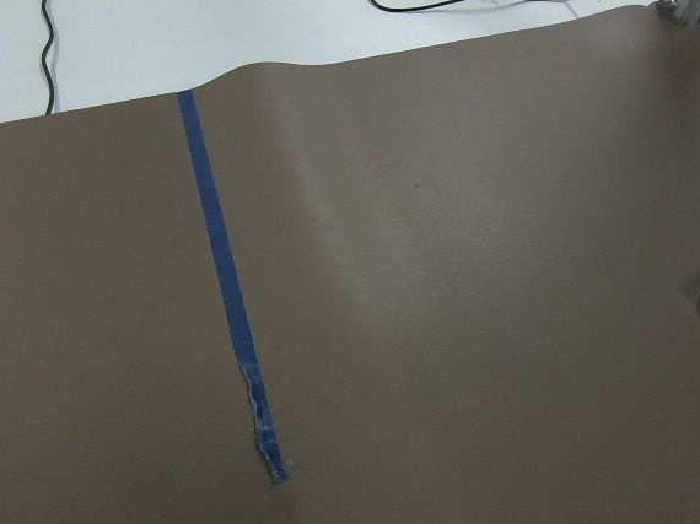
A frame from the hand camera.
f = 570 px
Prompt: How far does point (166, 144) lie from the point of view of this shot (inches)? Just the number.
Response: 14.0

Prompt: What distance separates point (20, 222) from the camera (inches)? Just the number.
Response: 12.7

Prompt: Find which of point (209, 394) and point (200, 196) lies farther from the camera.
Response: point (200, 196)

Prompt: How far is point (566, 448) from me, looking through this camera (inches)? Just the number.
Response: 10.5

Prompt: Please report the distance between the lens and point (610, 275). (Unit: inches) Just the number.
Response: 12.5

